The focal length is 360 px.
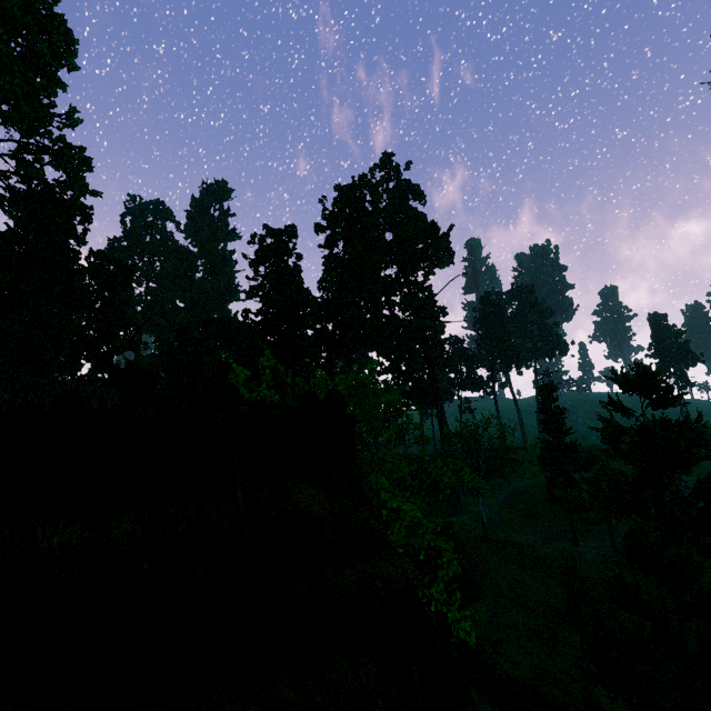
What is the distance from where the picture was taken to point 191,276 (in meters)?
67.2

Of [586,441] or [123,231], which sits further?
[586,441]

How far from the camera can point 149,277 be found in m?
68.0

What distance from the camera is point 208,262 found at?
236ft

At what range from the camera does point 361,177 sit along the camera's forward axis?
4594cm

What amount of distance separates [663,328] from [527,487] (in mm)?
54119

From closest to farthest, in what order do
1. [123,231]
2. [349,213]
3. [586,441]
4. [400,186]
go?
[349,213] → [400,186] → [123,231] → [586,441]

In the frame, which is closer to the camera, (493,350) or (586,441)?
(493,350)

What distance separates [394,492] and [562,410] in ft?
129

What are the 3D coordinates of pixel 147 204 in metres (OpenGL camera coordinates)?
(-43.51, 31.44, -74.25)

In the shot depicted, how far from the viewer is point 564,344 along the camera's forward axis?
7094 cm

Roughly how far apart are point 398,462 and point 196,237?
8148 cm

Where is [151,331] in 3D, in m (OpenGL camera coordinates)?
(-39.46, 4.62, -68.81)

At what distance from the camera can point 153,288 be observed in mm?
66750

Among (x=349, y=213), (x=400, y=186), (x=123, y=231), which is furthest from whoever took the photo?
(x=123, y=231)

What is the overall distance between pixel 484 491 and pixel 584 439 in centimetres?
3716

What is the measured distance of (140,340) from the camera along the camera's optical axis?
69.8m

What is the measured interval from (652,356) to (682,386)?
306 inches

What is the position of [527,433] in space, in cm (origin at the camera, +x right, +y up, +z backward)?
(3841, -1753, -7956)

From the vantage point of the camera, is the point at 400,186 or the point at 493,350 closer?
the point at 400,186

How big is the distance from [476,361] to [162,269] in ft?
221

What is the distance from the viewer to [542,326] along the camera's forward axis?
73.2 m

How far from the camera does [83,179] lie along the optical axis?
31375mm
